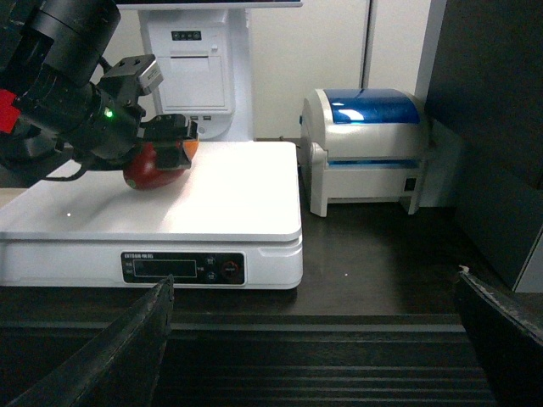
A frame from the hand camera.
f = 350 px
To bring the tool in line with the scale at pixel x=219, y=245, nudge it left.
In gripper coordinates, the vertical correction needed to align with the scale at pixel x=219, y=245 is 14.0 cm down.
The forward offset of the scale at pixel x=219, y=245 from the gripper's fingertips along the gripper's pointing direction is 21.4 cm.
